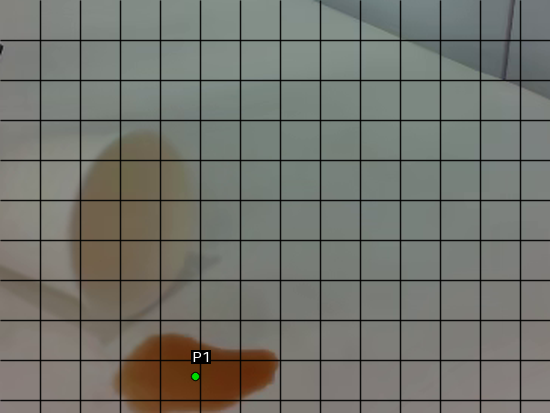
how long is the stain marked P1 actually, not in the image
61 millimeters.
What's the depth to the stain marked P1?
337 millimeters.
